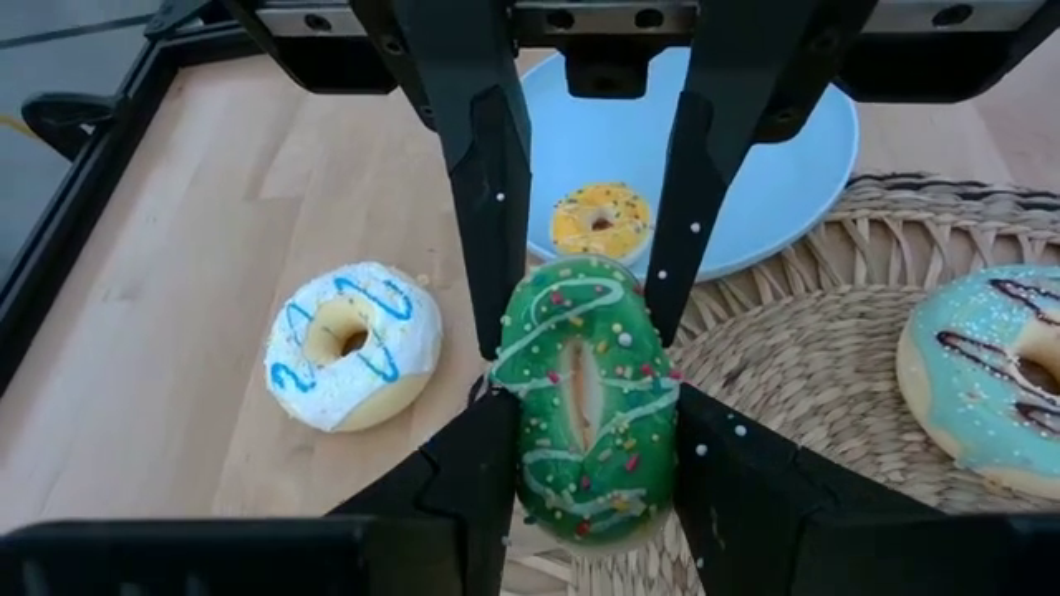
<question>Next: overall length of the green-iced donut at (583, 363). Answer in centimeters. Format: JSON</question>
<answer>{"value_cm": 5.0}</answer>
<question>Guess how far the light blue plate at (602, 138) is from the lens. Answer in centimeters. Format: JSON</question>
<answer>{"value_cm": 28.7}</answer>
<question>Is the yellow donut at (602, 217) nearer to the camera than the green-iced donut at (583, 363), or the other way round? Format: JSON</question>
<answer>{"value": "green-iced donut"}</answer>
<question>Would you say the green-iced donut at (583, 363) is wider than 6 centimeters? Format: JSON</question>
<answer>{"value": false}</answer>
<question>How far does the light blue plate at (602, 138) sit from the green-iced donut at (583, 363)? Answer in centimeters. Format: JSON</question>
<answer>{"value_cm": 22.0}</answer>
